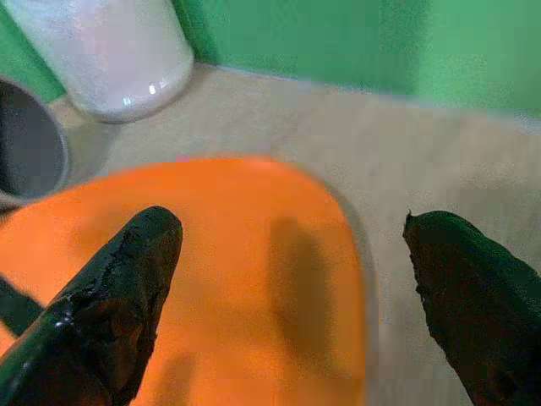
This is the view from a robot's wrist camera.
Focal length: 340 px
How far does the camera sit from the spot at 495,123?
A: 196 millimeters
B: 112 millimeters
A

Compute the depth of the spot at 295,85 in camera coordinates.
A: 134 millimeters
B: 272 millimeters
B

What distance is the spot at 449,298 from the camera at?
A: 38 millimeters
B: 79 millimeters
B

I want to know how far the spot at 275,168 is from the camera.
A: 377 millimeters
B: 71 millimeters
C: 216 millimeters
D: 124 millimeters
C

If you measured straight from the spot at 330,189 to the spot at 495,123 with a ruler, what would you get?
A: 40 millimeters
B: 64 millimeters
C: 101 millimeters
D: 162 millimeters
C

Is it the spot at 330,189 or the spot at 302,359 that's farther from the camera?
A: the spot at 302,359
B: the spot at 330,189
B

